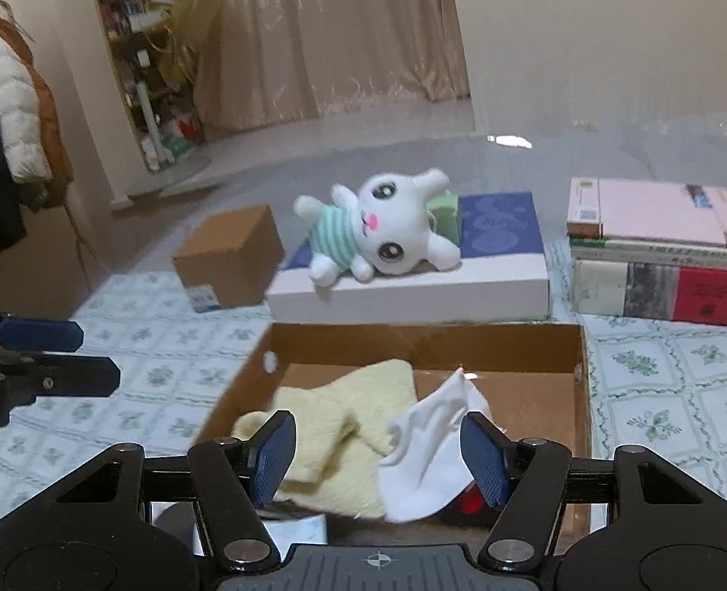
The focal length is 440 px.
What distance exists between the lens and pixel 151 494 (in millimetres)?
81

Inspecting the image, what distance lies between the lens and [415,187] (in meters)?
0.530

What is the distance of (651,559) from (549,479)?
0.029 metres

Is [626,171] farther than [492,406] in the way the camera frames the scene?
Yes

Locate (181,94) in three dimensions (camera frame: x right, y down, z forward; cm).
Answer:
(-95.0, -105.0, 206.3)

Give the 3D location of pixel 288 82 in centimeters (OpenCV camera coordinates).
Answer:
(-37.1, -104.3, 202.8)

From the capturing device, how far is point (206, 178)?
5.127ft

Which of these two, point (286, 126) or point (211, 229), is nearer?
point (211, 229)

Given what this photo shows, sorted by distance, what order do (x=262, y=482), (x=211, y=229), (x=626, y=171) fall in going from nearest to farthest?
(x=262, y=482) < (x=211, y=229) < (x=626, y=171)

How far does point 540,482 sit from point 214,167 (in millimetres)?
1806

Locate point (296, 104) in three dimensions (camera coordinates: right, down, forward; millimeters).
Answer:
(-335, -947, 2084)

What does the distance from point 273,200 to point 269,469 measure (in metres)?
1.020

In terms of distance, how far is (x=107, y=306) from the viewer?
2.631ft

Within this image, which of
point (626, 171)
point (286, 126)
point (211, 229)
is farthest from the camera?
point (286, 126)

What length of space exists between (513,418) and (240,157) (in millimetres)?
1616

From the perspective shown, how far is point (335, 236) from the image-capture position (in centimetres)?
55.2

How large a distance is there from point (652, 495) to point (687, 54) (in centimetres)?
146.0

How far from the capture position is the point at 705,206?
44.5 cm

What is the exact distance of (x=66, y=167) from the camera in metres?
1.168

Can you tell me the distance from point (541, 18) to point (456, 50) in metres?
0.743

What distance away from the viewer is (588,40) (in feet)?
3.346

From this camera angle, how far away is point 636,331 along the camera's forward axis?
0.452m

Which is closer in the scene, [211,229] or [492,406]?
[492,406]
